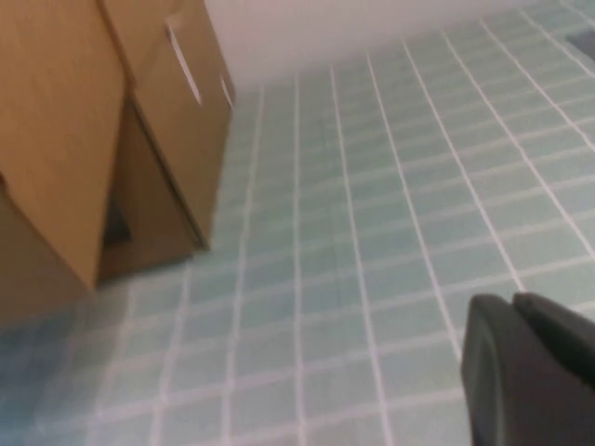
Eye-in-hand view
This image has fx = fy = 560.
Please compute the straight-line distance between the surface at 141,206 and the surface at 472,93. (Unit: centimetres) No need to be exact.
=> about 36 cm
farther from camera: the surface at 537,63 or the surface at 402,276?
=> the surface at 537,63
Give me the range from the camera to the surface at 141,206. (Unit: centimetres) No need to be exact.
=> about 45 cm
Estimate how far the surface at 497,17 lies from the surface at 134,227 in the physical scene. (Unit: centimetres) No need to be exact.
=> about 59 cm
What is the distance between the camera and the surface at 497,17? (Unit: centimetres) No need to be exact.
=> about 78 cm
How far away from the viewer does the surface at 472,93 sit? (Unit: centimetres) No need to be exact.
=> about 59 cm
